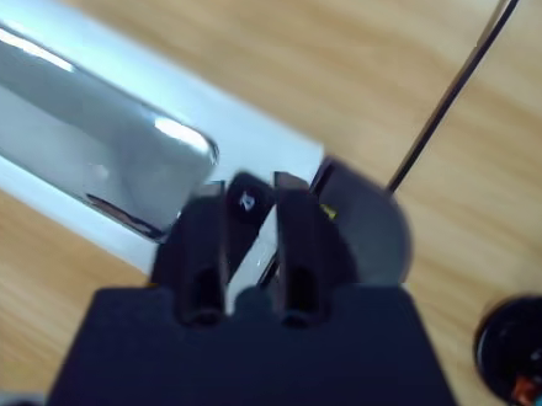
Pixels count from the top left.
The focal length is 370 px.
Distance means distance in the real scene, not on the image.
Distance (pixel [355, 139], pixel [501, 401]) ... 30cm.
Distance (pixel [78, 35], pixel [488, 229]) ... 38cm.
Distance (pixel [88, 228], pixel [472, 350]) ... 38cm.
